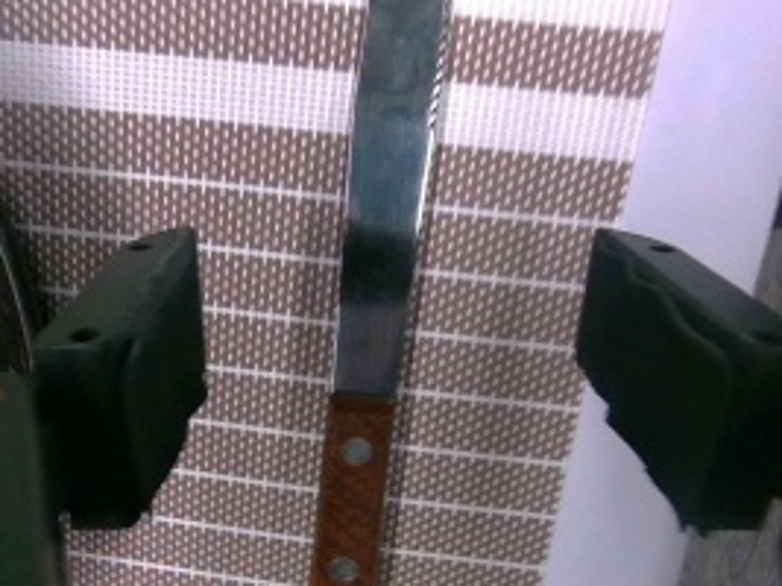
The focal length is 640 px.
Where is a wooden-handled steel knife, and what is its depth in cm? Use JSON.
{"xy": [373, 314], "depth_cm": 12.4}
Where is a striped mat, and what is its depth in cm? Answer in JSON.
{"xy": [241, 124], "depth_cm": 12.1}
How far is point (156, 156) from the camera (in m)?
0.124
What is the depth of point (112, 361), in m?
0.070
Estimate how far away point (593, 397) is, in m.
0.130
